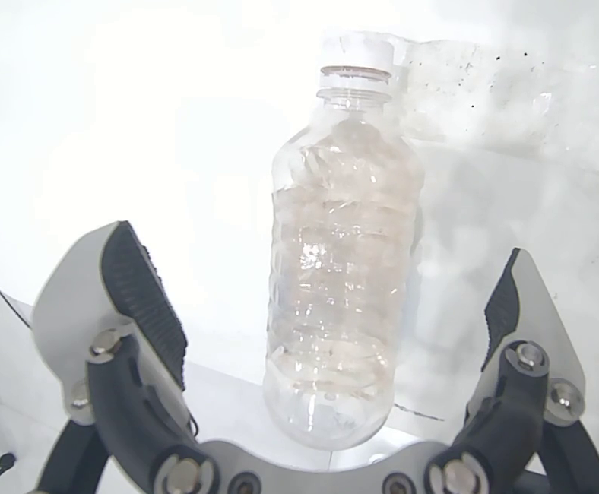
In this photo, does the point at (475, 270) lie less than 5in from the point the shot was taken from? No
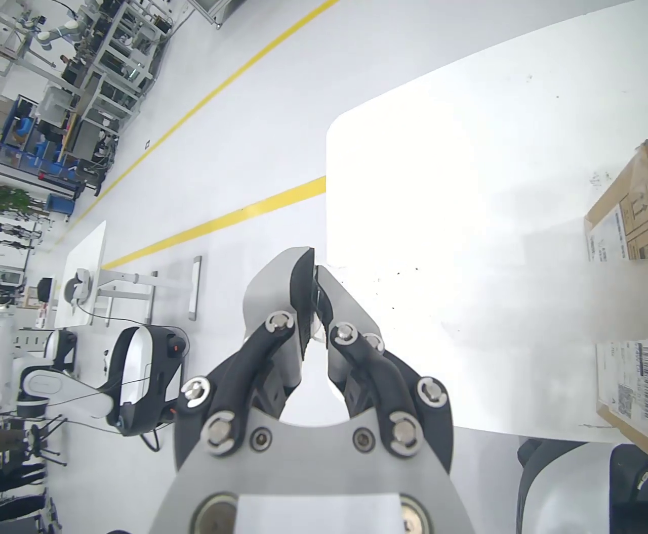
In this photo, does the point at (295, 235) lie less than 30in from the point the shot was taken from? No
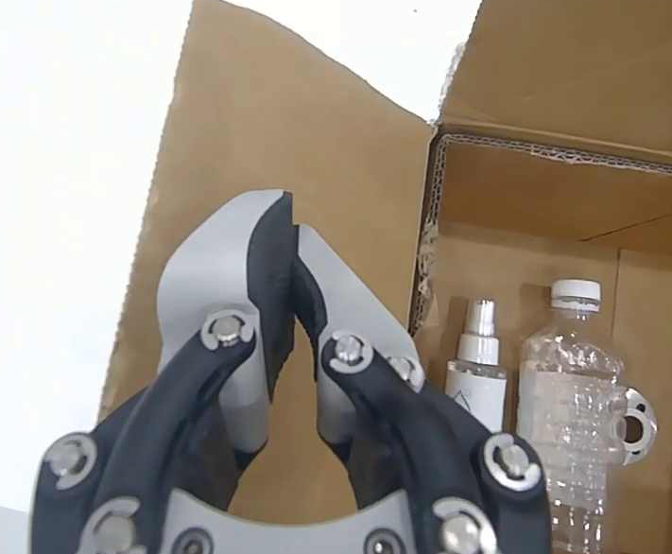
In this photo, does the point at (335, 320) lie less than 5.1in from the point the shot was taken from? Yes
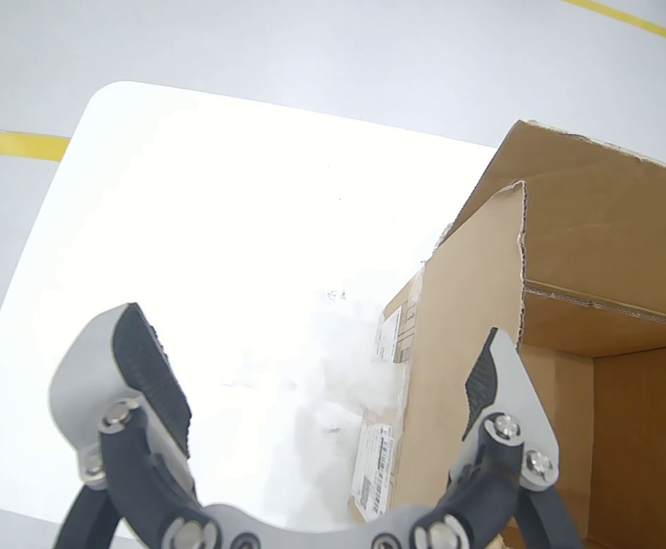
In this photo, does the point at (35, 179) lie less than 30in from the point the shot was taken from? No
